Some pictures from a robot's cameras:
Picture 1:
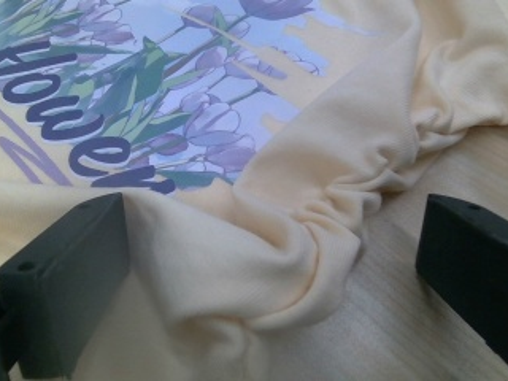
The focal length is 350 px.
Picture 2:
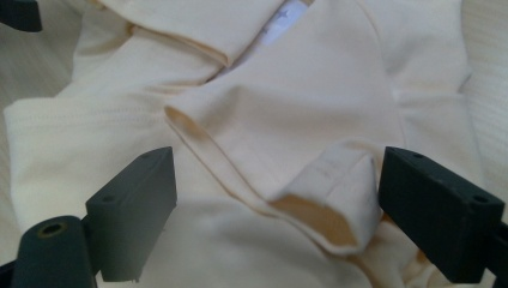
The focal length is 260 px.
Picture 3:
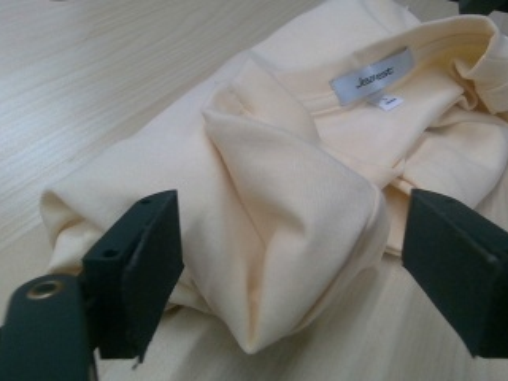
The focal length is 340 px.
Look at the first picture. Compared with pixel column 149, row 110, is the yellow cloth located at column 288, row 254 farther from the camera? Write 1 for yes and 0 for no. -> 0
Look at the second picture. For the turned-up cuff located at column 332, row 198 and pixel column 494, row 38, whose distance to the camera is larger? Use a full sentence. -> Seen from the camera, of the turned-up cuff located at column 332, row 198 and pixel column 494, row 38 the further one is pixel column 494, row 38.
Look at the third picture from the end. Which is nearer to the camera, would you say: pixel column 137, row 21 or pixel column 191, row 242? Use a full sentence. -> From the camera's viewpoint, the closer of pixel column 137, row 21 and pixel column 191, row 242 is pixel column 191, row 242.
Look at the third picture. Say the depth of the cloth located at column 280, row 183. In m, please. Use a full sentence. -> The z-distance from the camera to the cloth located at column 280, row 183 is 0.101 meters.
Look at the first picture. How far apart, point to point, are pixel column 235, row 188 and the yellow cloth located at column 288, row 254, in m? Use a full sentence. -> The distance of pixel column 235, row 188 from the yellow cloth located at column 288, row 254 is about 0.024 meters.
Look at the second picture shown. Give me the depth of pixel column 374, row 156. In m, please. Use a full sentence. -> Relative to the camera, pixel column 374, row 156 sits at a depth of 0.104 meters.
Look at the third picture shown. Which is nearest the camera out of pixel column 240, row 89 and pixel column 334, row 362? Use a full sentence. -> For pixel column 240, row 89 versus pixel column 334, row 362, closer to the camera is pixel column 334, row 362.
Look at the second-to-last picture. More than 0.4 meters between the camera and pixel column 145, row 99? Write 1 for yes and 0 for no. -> 0
